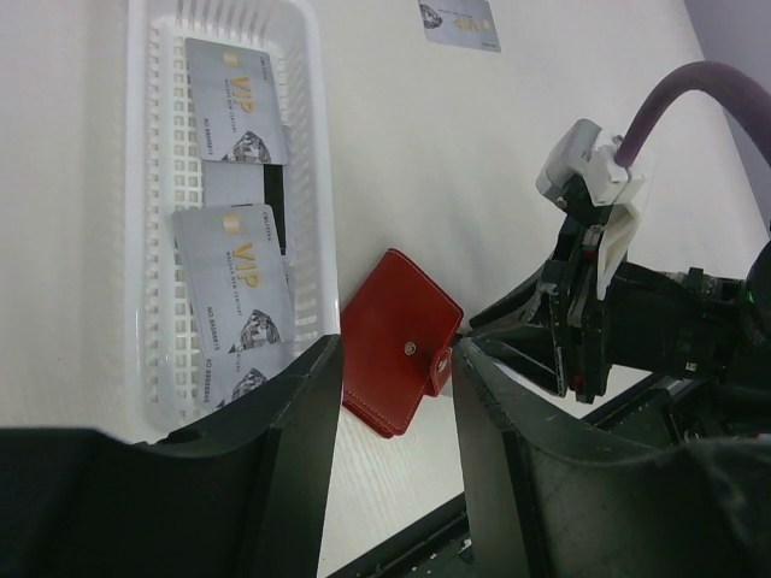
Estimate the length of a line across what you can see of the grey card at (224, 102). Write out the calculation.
Real size ≈ 5.3 cm
Opposite edges: (194, 107), (275, 96)
Apparent size = √((275 − 194)² + (107 − 96)²) = 82 px
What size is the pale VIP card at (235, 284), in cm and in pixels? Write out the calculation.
Real size ≈ 8.5 cm
Opposite edges: (220, 207), (249, 349)
Apparent size = √((249 − 220)² + (349 − 207)²) = 145 px
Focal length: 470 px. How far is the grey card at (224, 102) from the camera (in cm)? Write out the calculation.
Depth = focal length × real size / apparent size = 470 × 5.3 / 82 = 30.4 cm
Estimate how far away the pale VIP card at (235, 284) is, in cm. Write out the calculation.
Depth = focal length × real size / apparent size = 470 × 8.5 / 145 = 27.6 cm
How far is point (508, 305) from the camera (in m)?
0.320
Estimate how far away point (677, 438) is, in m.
0.442
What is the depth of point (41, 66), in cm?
25.5
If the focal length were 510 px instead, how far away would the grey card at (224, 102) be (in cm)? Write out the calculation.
Depth = focal length × real size / apparent size = 510 × 5.3 / 82 = 33.0 cm
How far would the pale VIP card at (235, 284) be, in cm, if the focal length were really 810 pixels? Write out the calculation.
Depth = focal length × real size / apparent size = 810 × 8.5 / 145 = 47.5 cm
